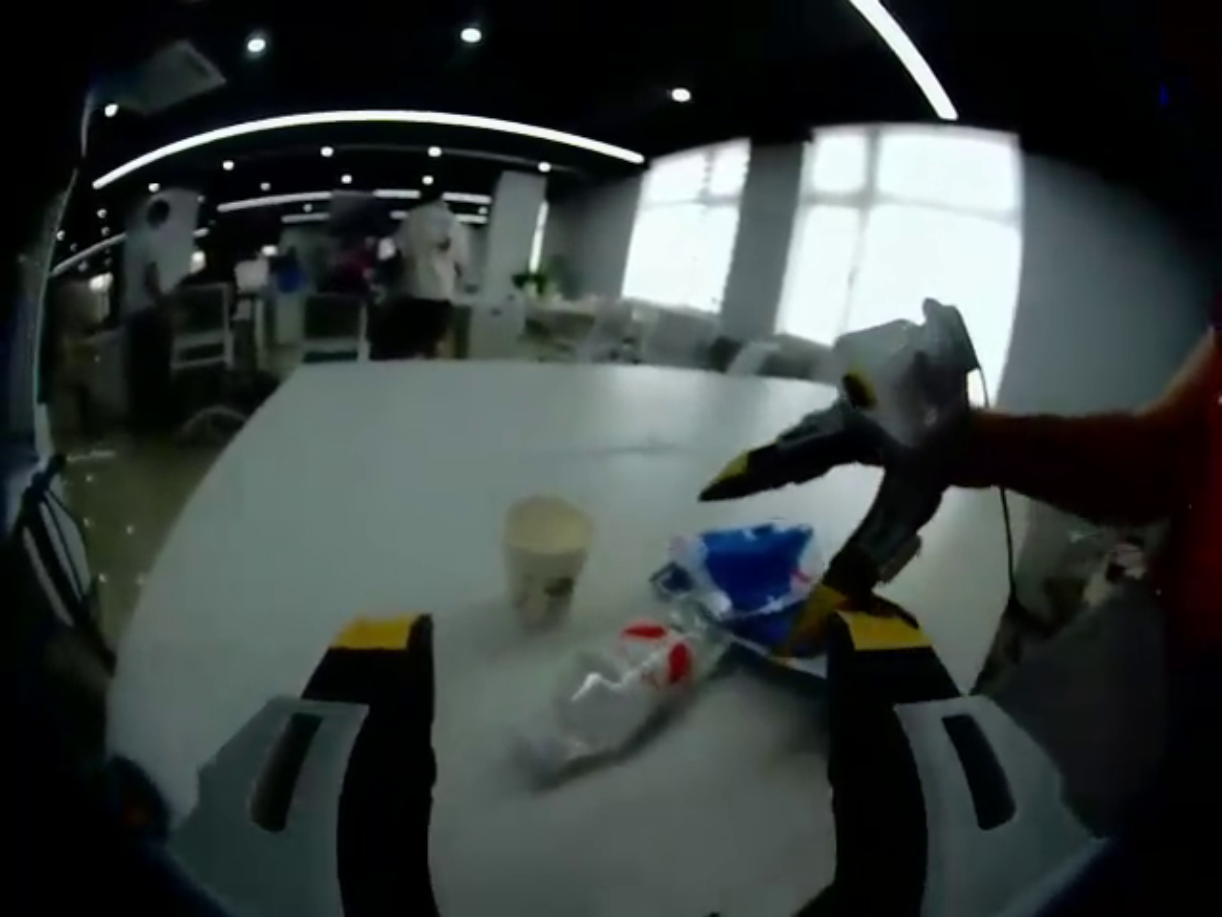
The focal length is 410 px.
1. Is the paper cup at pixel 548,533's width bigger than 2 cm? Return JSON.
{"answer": true}
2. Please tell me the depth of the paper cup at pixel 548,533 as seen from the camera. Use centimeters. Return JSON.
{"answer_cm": 29.2}
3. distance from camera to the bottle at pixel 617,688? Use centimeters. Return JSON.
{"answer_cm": 19.3}
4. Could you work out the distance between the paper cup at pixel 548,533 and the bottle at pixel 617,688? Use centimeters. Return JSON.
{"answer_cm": 13.1}
